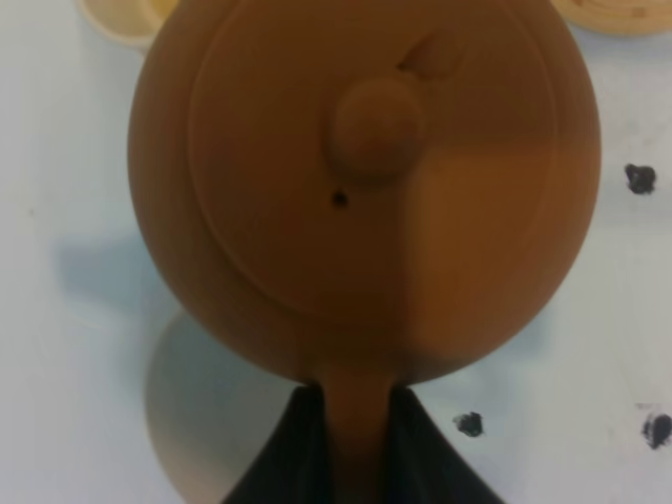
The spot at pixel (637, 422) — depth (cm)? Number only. 20.7
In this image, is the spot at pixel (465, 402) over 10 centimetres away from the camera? yes
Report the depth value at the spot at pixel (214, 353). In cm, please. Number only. 27.4
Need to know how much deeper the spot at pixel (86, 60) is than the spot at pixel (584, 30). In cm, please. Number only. 8.0
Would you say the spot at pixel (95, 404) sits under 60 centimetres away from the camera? yes
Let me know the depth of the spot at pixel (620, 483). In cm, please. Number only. 21.4
